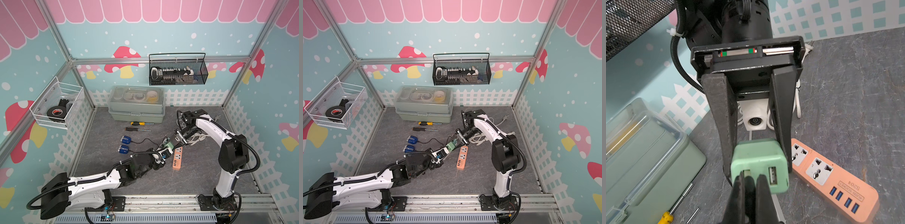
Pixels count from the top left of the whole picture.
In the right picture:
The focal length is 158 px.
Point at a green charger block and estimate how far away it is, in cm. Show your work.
Position in the image: (759, 169)
Endpoints: (730, 167), (787, 165)
Span in pixels = √((787 - 730)² + (167 - 165)²) = 57 px
Physical span ≈ 3.9 cm
Depth = focal length × physical span / span in pixels = 158 × 3.9 / 57 = 10.8 cm
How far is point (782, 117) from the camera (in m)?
0.12
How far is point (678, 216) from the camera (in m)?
0.38
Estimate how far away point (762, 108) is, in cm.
20.9
